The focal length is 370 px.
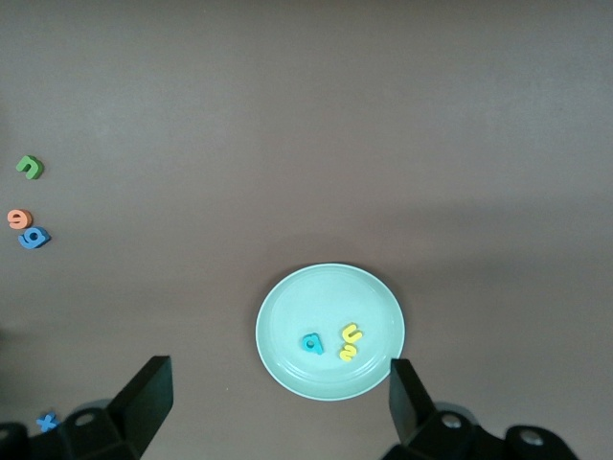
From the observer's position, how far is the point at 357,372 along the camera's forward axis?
520 millimetres

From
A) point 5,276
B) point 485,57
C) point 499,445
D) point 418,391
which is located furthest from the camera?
point 5,276

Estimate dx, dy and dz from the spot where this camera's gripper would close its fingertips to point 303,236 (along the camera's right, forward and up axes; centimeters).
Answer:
(0.3, 32.6, 5.4)

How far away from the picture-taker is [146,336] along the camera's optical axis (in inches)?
20.49

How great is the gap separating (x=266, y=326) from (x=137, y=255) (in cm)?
19.8

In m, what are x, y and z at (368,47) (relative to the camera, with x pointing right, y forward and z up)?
(0.071, 0.442, 0.221)

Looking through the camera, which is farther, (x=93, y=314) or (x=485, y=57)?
(x=93, y=314)

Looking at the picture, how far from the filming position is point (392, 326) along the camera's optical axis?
0.499 meters

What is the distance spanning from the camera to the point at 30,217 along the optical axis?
482 mm

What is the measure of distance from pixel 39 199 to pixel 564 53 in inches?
26.98

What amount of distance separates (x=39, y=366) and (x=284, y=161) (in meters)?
0.461

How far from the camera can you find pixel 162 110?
1.501ft

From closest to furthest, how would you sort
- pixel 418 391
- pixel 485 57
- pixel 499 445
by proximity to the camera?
pixel 499 445 → pixel 418 391 → pixel 485 57

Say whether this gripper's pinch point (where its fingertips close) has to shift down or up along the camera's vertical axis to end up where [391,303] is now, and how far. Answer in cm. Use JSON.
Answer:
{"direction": "down", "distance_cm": 3.5}

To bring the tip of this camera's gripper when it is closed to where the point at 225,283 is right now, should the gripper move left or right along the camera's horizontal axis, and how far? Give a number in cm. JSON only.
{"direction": "left", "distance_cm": 10.2}

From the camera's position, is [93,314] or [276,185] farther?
[93,314]

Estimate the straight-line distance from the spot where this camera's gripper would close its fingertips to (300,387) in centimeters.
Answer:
38.7

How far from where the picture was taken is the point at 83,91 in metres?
0.453

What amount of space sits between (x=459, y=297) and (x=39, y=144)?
586 millimetres

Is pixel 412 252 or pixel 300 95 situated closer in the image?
pixel 300 95

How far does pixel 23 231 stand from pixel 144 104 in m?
0.238

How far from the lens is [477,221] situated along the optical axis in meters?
0.485

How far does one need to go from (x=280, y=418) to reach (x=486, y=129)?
49.0 cm

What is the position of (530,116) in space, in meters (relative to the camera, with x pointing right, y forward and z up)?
(0.276, 0.458, 0.144)

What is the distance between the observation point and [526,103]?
45.5 cm

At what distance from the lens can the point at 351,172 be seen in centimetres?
47.3

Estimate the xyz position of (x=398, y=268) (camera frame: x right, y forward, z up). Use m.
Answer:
(0.121, 0.499, -0.050)
